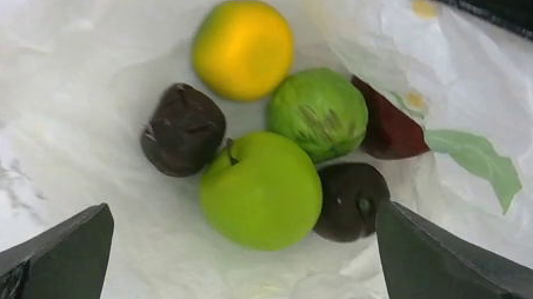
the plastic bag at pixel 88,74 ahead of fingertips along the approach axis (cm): 17.9
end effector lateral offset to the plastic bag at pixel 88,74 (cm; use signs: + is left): 11.3
